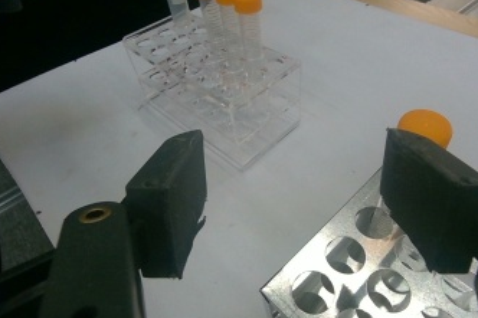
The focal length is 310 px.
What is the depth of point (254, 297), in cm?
20.6
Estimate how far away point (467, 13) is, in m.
1.893
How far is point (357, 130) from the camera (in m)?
0.302
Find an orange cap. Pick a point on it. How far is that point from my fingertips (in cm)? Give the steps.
Where the fingertips would meet: pixel (296, 173), depth ≈ 11.2 cm
Orange cap: pixel (424, 123), depth ≈ 12.6 cm
Ahead = object depth − fingertip depth = 12.6 − 11.2 = 1.4 cm
Right of the fingertips ≈ 5.3 cm
Down from the fingertips ≈ -2.0 cm
Distance = √(ahead² + right² + down²) = √(1.4² + 5.3² + (-2.0)²) = 5.8 cm
